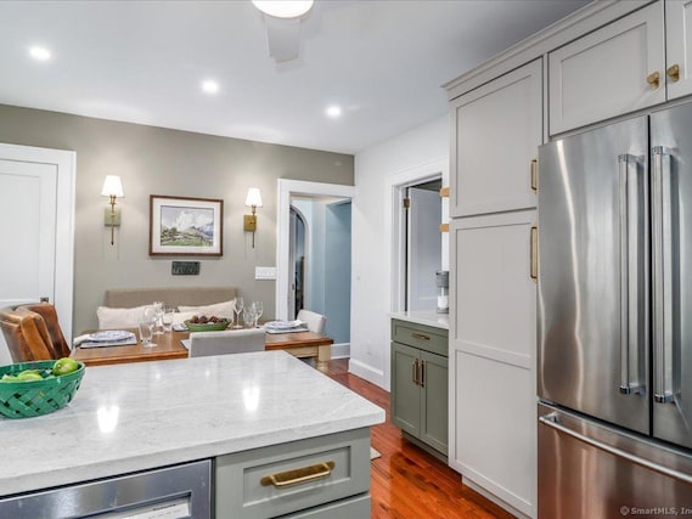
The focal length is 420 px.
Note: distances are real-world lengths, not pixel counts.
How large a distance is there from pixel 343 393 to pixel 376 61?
219cm

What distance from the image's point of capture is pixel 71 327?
11.5 feet

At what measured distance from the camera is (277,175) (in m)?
4.41

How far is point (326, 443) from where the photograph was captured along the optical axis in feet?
3.19

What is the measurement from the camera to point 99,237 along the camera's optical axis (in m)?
3.65

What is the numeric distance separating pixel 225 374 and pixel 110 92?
2.75m

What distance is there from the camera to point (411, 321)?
2858 mm

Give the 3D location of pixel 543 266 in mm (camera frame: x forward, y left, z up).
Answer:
(1826, -856, -32)

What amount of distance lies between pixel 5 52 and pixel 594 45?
3.22 meters

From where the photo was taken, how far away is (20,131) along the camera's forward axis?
3.38 meters

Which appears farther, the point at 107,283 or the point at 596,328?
the point at 107,283

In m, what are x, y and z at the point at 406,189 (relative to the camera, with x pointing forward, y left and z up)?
(4.15, -0.60, 0.70)

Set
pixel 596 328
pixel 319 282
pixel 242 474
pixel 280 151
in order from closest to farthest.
pixel 242 474, pixel 596 328, pixel 280 151, pixel 319 282

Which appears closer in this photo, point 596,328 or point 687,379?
point 687,379

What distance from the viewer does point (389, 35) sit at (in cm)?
233

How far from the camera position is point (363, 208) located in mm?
4667

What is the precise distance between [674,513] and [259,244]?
145 inches

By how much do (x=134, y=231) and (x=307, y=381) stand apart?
3143mm

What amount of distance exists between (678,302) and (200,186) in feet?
12.3

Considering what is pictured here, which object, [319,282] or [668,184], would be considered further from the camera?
[319,282]

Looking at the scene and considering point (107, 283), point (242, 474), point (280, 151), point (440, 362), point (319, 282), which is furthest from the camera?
point (319, 282)

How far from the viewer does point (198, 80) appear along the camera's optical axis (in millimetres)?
2908

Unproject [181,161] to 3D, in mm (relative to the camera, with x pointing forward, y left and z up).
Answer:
(3973, 1575, 943)
